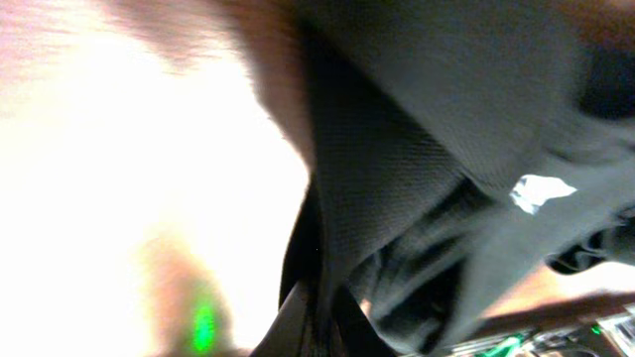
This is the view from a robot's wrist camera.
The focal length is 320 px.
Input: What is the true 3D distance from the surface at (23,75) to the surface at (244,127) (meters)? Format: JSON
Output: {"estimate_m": 0.063}
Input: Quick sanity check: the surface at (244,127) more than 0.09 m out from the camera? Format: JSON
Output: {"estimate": true}
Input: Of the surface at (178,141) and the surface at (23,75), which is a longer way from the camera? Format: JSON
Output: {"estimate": "surface at (178,141)"}
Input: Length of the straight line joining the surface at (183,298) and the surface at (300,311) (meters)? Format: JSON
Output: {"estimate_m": 0.147}
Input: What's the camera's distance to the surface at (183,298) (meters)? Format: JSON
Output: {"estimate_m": 0.188}
